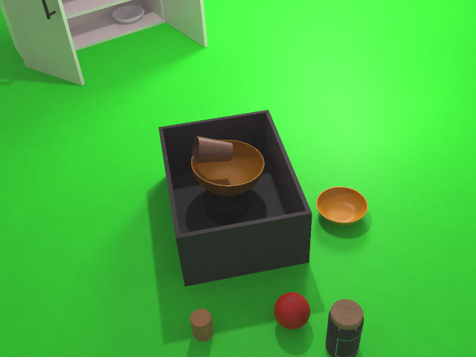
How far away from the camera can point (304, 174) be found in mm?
1541

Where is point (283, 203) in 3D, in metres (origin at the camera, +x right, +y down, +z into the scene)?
(0.121, 0.066, 1.447)

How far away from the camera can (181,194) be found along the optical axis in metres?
1.50

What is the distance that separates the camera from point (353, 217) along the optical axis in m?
1.41

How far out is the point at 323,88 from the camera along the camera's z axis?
6.079 feet

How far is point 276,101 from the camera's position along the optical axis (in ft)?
5.93

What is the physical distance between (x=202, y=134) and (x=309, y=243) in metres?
0.43

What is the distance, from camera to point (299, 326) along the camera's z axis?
1151 mm

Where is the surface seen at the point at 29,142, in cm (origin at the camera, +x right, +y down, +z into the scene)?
(-65.1, -11.3, 171.3)

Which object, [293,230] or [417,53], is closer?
[293,230]

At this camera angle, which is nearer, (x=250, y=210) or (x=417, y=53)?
(x=250, y=210)

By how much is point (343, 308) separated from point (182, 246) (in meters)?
0.36

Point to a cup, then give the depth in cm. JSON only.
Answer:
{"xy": [211, 150], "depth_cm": 136.5}

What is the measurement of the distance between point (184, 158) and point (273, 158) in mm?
249

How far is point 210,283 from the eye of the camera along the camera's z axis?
128.0 centimetres

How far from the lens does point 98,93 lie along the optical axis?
1898 mm

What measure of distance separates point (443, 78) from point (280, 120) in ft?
1.96

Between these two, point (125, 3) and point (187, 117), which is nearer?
point (187, 117)
